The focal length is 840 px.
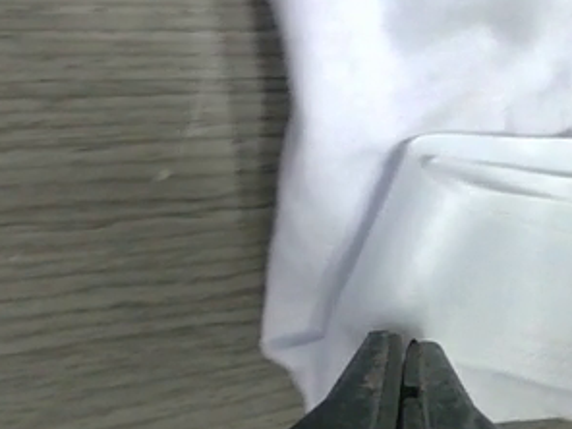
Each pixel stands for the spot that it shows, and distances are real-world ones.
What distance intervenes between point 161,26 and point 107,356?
2.29 inches

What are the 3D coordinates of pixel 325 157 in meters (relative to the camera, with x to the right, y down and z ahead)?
(0.007, -0.010, 0.143)

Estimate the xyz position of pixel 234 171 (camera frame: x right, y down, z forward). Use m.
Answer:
(-0.008, -0.008, 0.151)

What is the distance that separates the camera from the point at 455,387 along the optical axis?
0.111 metres

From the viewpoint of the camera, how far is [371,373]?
11.9 cm

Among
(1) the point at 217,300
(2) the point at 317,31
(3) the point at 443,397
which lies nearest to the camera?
(3) the point at 443,397

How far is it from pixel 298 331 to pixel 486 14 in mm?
67

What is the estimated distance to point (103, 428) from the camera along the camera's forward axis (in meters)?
0.157

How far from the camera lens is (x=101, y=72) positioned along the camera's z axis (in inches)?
5.48

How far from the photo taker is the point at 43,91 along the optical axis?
0.451ft

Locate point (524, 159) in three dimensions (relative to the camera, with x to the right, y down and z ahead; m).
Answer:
(0.045, -0.010, 0.151)

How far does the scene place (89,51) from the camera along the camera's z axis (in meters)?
0.138

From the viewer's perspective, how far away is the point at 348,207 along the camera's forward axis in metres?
0.146

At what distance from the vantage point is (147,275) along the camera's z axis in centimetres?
15.1

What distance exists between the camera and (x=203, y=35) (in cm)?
14.2

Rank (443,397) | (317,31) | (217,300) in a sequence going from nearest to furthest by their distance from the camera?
(443,397) → (317,31) → (217,300)

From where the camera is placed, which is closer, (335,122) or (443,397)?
(443,397)

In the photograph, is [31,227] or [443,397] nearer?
[443,397]

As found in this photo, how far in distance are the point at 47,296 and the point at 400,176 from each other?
6.3cm

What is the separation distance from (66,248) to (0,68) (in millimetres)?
31

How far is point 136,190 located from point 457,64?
2.31 inches
